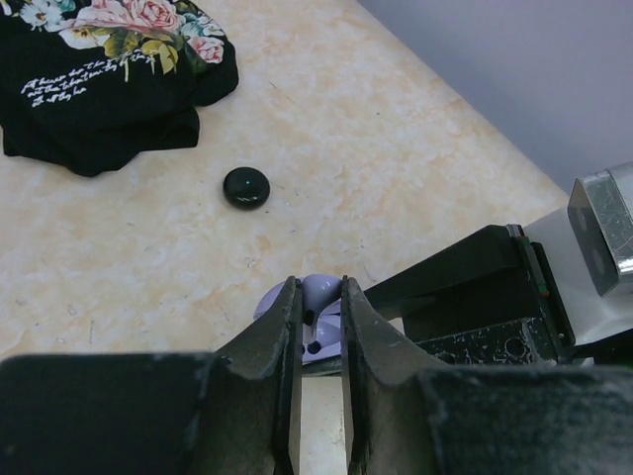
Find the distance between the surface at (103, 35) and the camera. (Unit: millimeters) The surface at (103, 35) sits about 369 millimeters away.
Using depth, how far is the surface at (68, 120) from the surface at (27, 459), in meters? Around 0.386 meters, point to point.
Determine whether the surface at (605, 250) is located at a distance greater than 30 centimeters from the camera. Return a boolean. False
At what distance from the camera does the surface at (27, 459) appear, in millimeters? That's 29 millimeters.
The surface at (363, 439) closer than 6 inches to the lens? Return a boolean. True
